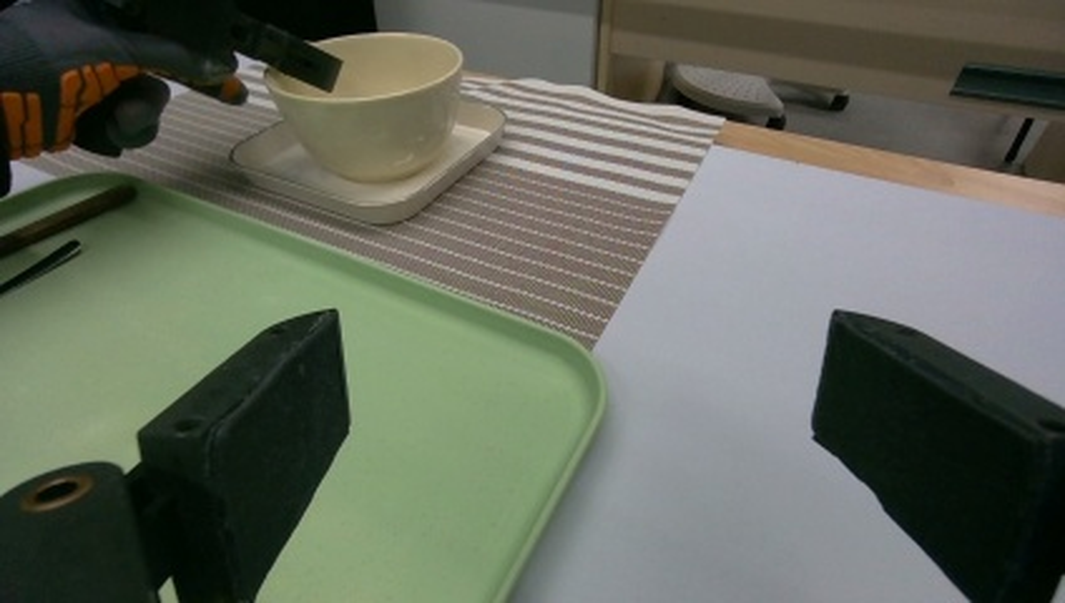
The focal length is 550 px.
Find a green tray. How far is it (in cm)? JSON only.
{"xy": [478, 390], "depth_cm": 23.0}
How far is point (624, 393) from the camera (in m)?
0.233
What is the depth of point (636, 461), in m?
0.208
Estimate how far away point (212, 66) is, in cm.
30.2
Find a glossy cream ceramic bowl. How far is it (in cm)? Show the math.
Location: (370, 129)
Endpoints: (277, 106), (455, 106)
Apparent span = 455 - 277 = 178 px
Actual span ~ 10.3 cm
Depth = focal length * actual span / apparent span = 550 * 10.3 / 178 = 31.8 cm
